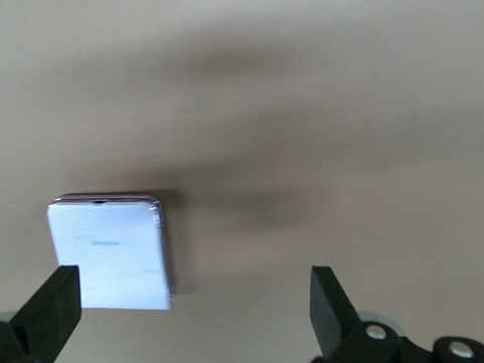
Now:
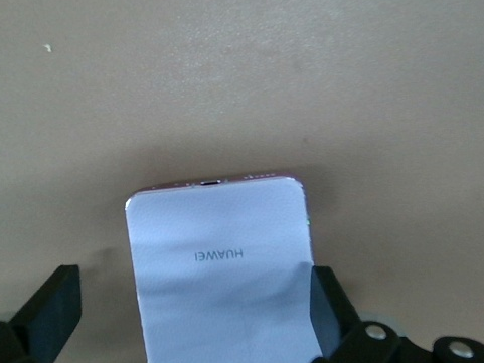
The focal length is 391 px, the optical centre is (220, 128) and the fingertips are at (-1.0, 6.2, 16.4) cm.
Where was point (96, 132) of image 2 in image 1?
[28, 159]
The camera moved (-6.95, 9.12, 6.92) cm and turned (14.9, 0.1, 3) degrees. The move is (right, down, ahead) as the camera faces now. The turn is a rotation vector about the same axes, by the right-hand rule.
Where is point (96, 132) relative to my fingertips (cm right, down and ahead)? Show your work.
Match in image 1: (28, 159)
Lens distortion: small
With the camera's turn undone = (28, 159) rotated by (-14.9, -0.1, -3) degrees = (20, 277)
Parallax in y = 277 − 132 = 145 px
Pixels from centre = 277 − 128 = 149 px
Depth = (focal length × move down − pixels from centre × move ahead) / parallax = (391 × 9.12 − 149 × 6.92) / 145 = (3565.92 − 1031.08) / 145 = 2534.84 / 145 = 17.5 cm
Right of the camera = (x − centre x) × depth / focal length = (96 − 220) × 17.5 / 391 = -5.5 cm
Down from the camera = (y − centre y) × depth / focal length = (132 − 128) × 17.5 / 391 = 0.2 cm
Offset = (right, down, depth) − fingertips = (-5.5, 0.2, 17.5) − (-1.0, 6.2, 16.4) = (-4.5, -6.0, 1.1) cm
Between the fingers? no
